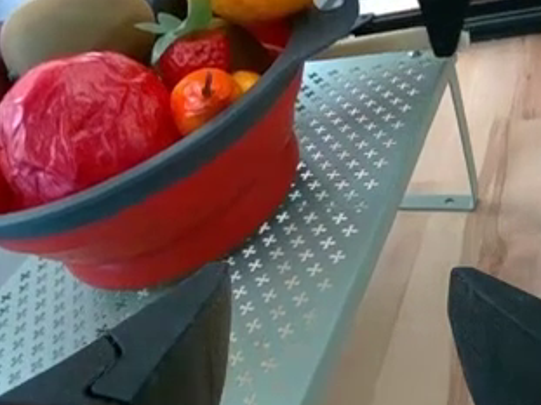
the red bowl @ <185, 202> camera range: 0.225 m.
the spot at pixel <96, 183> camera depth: 0.211 m.
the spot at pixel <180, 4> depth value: 0.274 m.
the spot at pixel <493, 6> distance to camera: 0.615 m.
